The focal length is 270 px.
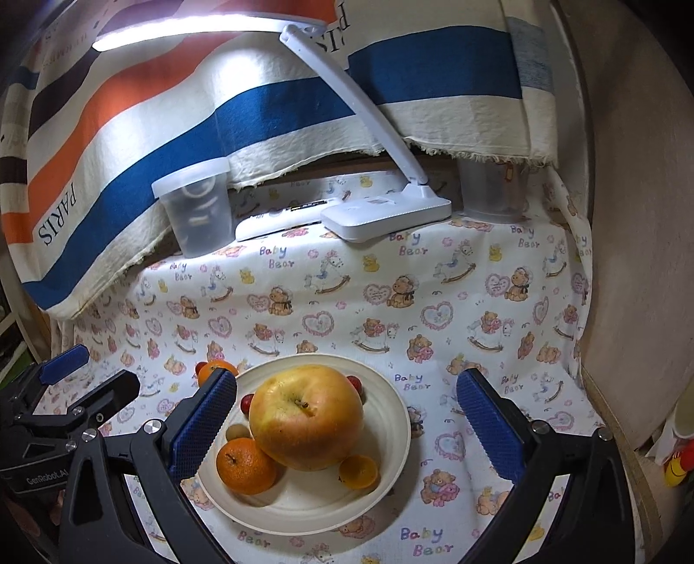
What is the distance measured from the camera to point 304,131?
0.894 ft

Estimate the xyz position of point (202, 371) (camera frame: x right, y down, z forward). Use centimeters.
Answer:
(-16.4, 8.9, 26.1)

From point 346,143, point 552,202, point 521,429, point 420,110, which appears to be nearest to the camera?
point 521,429

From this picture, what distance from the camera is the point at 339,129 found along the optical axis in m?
0.296

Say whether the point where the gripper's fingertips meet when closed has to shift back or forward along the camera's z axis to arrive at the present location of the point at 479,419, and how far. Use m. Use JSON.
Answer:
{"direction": "back", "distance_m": 0.046}

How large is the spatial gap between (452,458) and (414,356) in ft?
0.438

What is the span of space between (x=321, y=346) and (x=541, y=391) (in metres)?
0.278

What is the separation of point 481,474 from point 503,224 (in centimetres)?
24.5

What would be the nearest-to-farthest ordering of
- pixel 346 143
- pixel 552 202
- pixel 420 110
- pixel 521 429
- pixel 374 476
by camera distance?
pixel 521 429, pixel 374 476, pixel 420 110, pixel 552 202, pixel 346 143

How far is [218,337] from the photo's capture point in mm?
323

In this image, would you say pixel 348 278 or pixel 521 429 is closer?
pixel 521 429

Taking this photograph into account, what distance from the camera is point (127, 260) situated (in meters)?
0.263

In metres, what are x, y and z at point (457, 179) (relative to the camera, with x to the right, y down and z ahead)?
(0.151, -0.155, 0.320)

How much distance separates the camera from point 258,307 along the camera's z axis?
296 mm

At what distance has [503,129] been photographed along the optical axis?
0.501 feet

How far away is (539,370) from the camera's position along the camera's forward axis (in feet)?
0.858

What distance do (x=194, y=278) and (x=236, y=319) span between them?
0.073m

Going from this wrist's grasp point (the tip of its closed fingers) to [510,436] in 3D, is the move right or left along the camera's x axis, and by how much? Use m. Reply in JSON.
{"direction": "right", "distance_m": 0.048}

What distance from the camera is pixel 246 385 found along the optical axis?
0.266 meters

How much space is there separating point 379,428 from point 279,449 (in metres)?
0.098

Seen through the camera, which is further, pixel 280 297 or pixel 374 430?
pixel 280 297

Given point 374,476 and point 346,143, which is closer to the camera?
point 374,476

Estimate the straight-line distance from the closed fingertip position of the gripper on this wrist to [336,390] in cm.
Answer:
5.4

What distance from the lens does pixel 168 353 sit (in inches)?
13.18

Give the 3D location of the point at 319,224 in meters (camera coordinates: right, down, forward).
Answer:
(-0.032, -0.079, 0.303)

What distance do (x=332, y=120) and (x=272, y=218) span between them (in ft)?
0.492

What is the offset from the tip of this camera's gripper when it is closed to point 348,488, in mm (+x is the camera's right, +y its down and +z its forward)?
(0, 115, 37)
